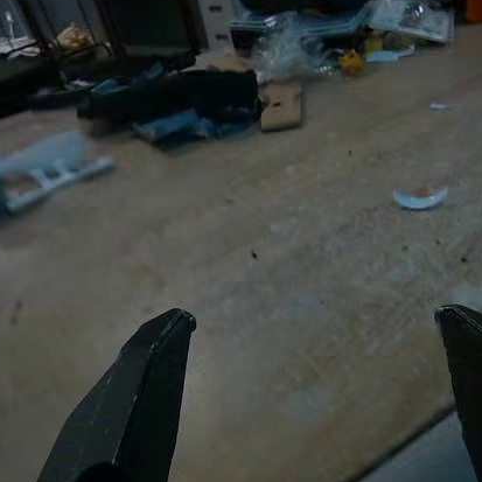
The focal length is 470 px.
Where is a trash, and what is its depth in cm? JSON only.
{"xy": [424, 198], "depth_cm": 34.2}
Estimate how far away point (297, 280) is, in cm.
29.5
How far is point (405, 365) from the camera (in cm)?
23.3
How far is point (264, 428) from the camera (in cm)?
21.8
